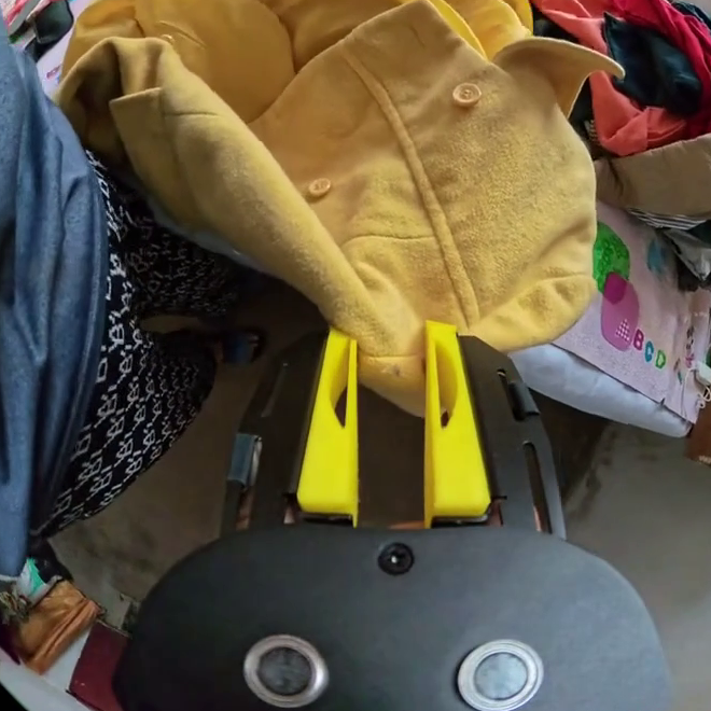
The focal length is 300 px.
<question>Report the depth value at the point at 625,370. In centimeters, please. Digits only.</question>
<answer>45.7</answer>
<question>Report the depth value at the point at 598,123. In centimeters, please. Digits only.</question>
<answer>29.2</answer>
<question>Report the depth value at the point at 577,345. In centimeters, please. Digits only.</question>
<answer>41.7</answer>
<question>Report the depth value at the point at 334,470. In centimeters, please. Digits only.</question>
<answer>6.9</answer>
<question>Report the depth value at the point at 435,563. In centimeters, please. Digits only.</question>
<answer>4.7</answer>
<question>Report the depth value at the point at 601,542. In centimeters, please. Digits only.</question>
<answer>122.8</answer>
